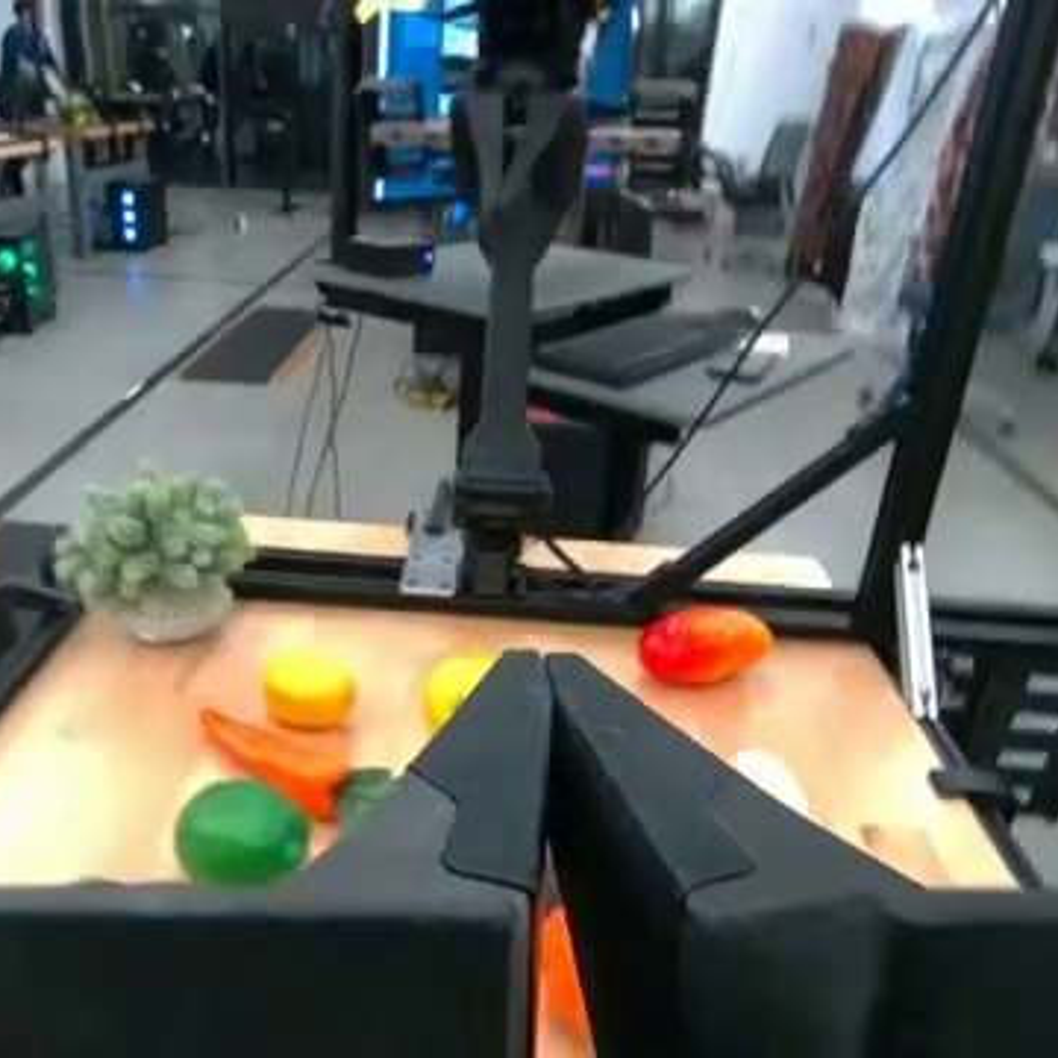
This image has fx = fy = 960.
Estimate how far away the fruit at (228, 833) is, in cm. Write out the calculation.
Actual span ≈ 7.9 cm
Edges: (174, 833), (310, 833)
Apparent span = 310 - 174 = 136 px
Depth = focal length × actual span / apparent span = 960 × 7.9 / 136 = 55.8 cm
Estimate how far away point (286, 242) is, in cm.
646.2
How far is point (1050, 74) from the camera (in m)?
0.675
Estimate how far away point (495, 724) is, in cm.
8.5
